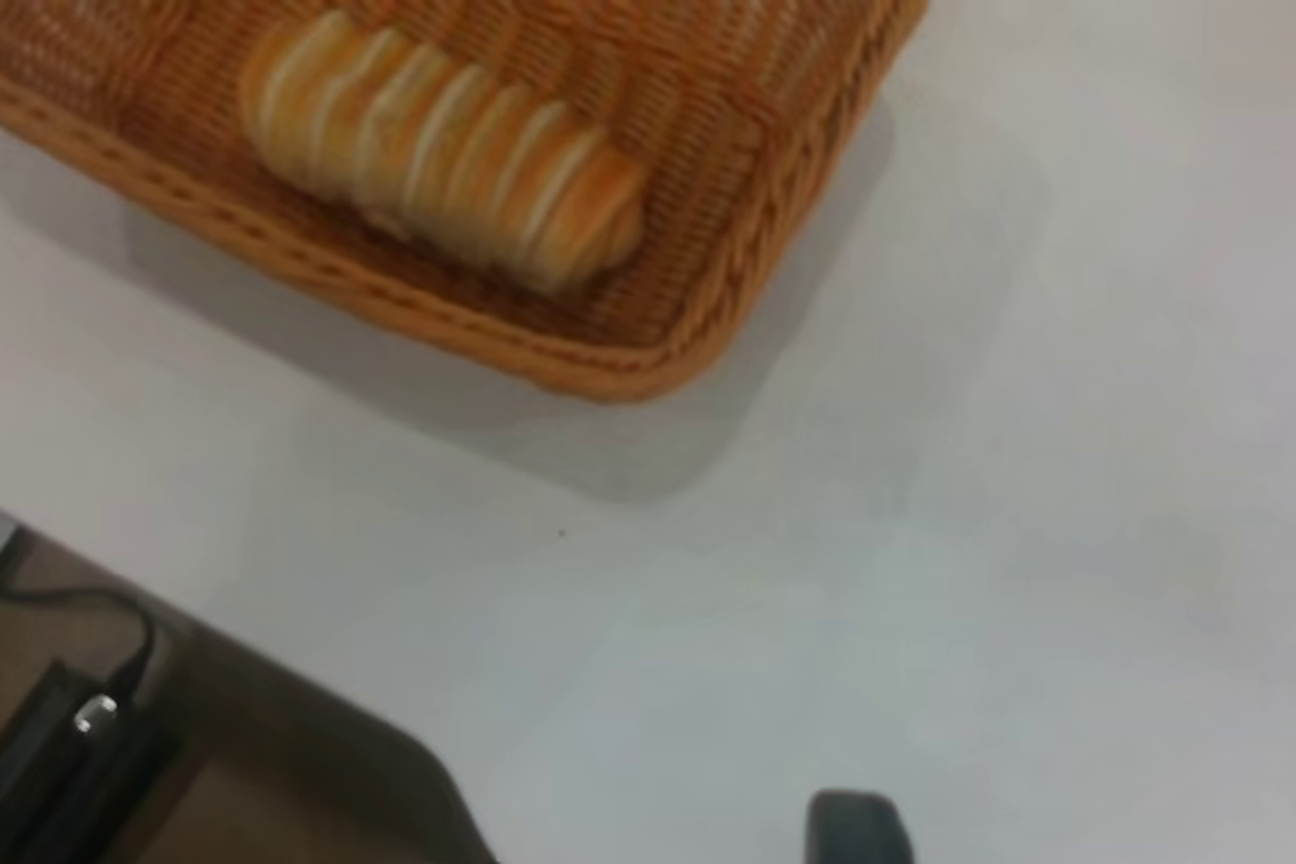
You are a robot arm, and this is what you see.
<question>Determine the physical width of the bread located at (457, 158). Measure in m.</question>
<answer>0.062 m.</answer>
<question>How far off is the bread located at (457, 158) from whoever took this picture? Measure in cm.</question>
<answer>44.2 cm.</answer>
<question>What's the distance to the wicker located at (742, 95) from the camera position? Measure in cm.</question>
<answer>50.0 cm.</answer>
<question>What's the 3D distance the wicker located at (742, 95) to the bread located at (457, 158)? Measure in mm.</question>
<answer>119 mm.</answer>
